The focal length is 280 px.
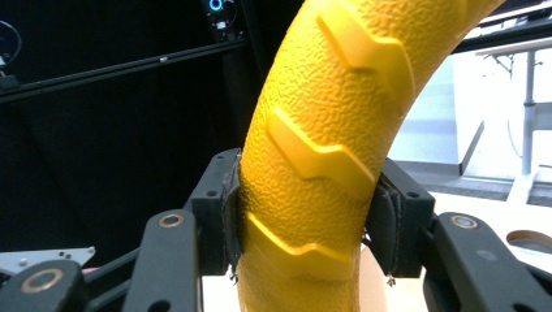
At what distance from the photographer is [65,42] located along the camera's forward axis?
1005 mm

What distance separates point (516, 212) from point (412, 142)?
1390 millimetres

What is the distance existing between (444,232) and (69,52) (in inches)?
50.97

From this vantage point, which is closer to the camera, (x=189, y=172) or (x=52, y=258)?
(x=52, y=258)

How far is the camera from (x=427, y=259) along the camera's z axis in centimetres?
7.1

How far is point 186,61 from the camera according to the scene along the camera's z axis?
132.1cm

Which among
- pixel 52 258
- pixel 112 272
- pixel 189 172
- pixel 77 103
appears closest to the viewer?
pixel 112 272

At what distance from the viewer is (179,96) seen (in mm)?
1342

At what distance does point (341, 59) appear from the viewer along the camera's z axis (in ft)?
0.20

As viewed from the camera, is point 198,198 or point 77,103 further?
point 77,103

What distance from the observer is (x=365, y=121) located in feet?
0.21

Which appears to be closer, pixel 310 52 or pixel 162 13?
pixel 310 52

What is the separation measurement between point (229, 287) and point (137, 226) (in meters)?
1.06

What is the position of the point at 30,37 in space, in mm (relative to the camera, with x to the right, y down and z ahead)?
(-813, -395, 935)

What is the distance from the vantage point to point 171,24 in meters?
1.28

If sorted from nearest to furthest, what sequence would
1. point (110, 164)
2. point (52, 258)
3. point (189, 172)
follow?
point (52, 258) < point (110, 164) < point (189, 172)

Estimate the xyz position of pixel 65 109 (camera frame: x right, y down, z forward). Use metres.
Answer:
(-0.795, -0.174, 1.065)

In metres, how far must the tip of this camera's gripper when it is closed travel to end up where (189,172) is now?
1.41

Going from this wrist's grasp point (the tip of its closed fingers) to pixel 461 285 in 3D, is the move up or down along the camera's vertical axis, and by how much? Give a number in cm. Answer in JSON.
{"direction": "down", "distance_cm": 1.9}

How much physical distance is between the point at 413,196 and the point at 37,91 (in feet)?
3.83

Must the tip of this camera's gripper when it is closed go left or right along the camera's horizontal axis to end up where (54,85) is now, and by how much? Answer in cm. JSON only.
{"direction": "left", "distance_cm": 74.0}

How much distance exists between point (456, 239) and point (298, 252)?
3.6cm

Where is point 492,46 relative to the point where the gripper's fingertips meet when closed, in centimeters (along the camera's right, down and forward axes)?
(63.4, -33.1, 71.8)

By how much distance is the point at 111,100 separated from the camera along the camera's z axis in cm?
115.6

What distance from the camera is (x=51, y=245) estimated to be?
109.7 cm

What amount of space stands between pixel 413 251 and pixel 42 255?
14.24 inches

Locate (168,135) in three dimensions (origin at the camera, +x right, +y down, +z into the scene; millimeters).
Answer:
(-505, -94, 1337)
